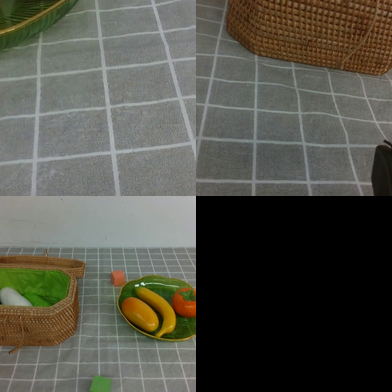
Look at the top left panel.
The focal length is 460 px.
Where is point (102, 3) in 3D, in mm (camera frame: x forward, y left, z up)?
(397, -4, 81)

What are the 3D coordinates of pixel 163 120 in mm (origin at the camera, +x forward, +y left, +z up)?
(292, -41, -14)

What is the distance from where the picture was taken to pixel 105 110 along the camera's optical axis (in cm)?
30.4

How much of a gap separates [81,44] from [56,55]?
0.022 metres

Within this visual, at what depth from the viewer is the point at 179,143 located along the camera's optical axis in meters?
0.277

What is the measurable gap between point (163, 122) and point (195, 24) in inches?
4.19

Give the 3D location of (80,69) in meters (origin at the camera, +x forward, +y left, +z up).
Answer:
(0.335, 0.012, 0.021)

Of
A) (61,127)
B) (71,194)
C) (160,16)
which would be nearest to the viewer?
(71,194)

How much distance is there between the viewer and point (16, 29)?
1.052ft

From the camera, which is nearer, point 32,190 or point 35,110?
point 32,190

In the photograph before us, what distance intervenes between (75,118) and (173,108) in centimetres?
6.3

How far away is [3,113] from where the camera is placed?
31.2 centimetres

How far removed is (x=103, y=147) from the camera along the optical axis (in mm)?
281

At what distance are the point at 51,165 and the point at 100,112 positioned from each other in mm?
50

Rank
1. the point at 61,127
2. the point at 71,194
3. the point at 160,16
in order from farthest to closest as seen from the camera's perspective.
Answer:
the point at 160,16 > the point at 61,127 > the point at 71,194

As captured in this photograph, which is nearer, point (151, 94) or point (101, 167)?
point (101, 167)

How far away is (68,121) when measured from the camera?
30.0cm

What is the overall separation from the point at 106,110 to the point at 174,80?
0.172ft

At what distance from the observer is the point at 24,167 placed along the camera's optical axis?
0.906ft

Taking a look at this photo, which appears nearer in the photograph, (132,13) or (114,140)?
(114,140)

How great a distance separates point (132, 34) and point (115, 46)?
0.062 ft

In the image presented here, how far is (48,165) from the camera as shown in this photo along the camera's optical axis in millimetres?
276

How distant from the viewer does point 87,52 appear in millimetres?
348
